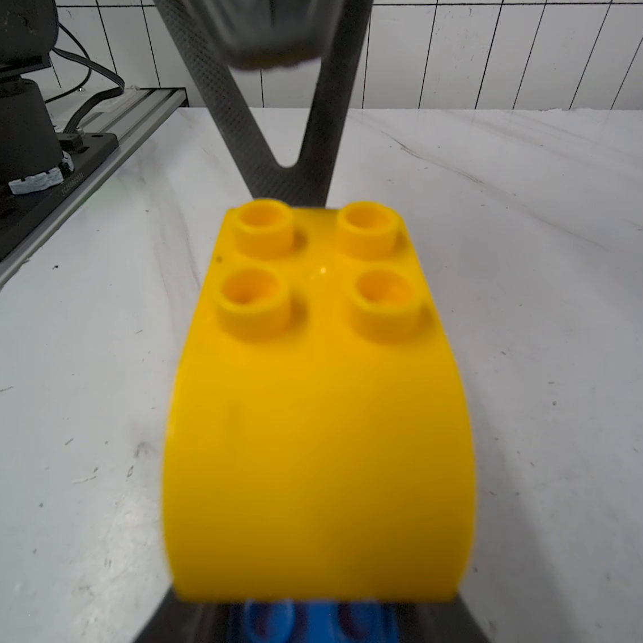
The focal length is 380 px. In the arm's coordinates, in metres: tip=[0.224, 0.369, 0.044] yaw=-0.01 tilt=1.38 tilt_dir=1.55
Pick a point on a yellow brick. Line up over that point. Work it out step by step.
Yellow brick: pixel (322, 318)
Going straight down, the gripper lands at: (311, 520)
Error right in the image ≈ -0.003 m
Error up in the image ≈ -0.005 m, after correcting for the viewing angle (in raw pixels, the point is above the landing spot)
Image right, in the arm's axes = (cos(yaw), sin(yaw)) = (cos(-0.01), sin(-0.01)) = (1.000, -0.010)
Image up, in the arm's axes = (-sin(yaw), cos(yaw)) = (0.010, 1.000)
Move = error right · image right + error up · image up = -0.003 · (1.000, -0.010) + (-0.005) · (0.010, 1.000) = (-0.003, -0.005) m
Goal = tip + move = (0.224, 0.369) + (-0.003, -0.005) = (0.221, 0.364) m
Length of the move = √((-0.003)² + (-0.005)²) = 0.006 m
Already lined up (within 0.02 m)? 0.006 < 0.02, so yes
